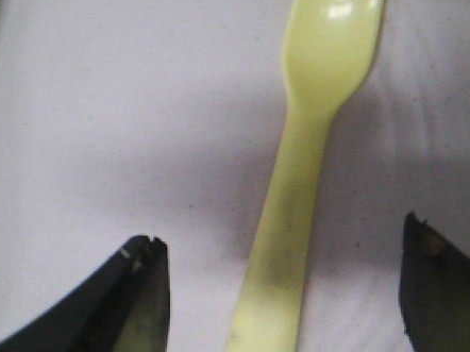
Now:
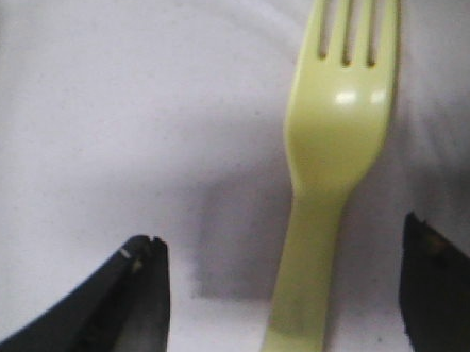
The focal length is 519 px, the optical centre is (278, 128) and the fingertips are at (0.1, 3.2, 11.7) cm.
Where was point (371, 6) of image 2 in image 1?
out of view
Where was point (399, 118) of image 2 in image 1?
[385, 45]
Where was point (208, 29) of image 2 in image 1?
out of view
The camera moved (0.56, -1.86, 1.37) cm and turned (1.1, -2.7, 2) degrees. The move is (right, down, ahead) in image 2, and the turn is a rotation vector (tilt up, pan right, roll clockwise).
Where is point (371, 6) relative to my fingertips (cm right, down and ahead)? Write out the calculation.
In image 1: out of view, so can't triangulate
Depth by eye ≈ 12.2 cm
Right of the camera = (x - centre x) · depth / focal length = (371 - 278) · 12.2 / 519 = 2.2 cm
Down from the camera = (y - centre y) · depth / focal length = (6 - 128) · 12.2 / 519 = -2.9 cm
Offset = (right, down, depth) - fingertips = (2.2, -2.9, 12.2) - (0.1, 3.2, 11.7) = (2.1, -6.1, 0.5) cm
Would the fingertips close on that exact spot? no
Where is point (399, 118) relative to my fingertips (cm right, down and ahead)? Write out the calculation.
In image 1: (385, 45)
Lens distortion: small
With the camera's turn undone = (385, 45) rotated by (-1.1, 2.7, -2) degrees = (408, 50)
Disparity in y = 50 - 118 = -68 px
Pixels from centre = 50 - 128 = -78 px
Depth = (focal length · move down - pixels from centre · move ahead) / disparity = (519 · (-1.86) - (-78) · 1.37) / (-68) = (-965.34 - (-106.86)) / (-68) = -858.48 / (-68) = 12.6 cm
Right of the camera = (x - centre x) · depth / focal length = (399 - 278) · 12.6 / 519 = 2.9 cm
Down from the camera = (y - centre y) · depth / focal length = (118 - 128) · 12.6 / 519 = -0.2 cm
Offset = (right, down, depth) - fingertips = (2.9, -0.2, 12.6) - (0.1, 3.2, 11.7) = (2.8, -3.4, 0.9) cm
Would the fingertips close on that exact spot? no
